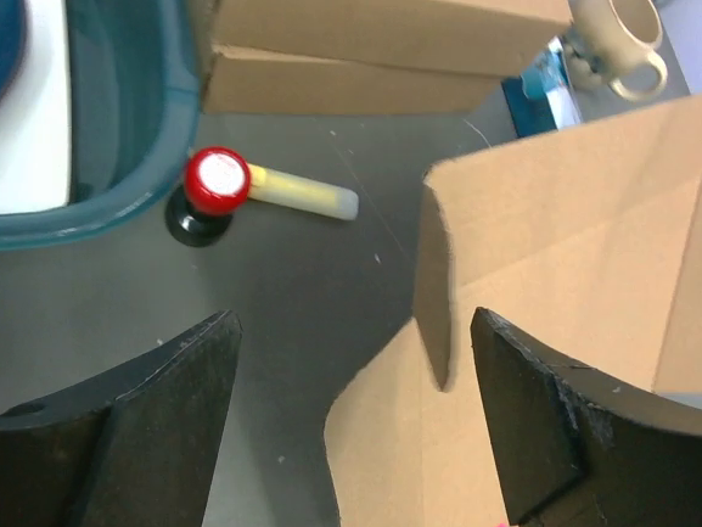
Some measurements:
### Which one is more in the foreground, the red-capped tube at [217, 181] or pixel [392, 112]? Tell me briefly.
The closer one is the red-capped tube at [217, 181].

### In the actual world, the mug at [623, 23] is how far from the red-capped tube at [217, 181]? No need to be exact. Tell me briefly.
Around 49 cm.

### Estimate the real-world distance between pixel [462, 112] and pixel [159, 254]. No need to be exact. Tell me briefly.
My estimate is 31 cm.

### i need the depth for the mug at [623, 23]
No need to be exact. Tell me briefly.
50 cm from the camera.

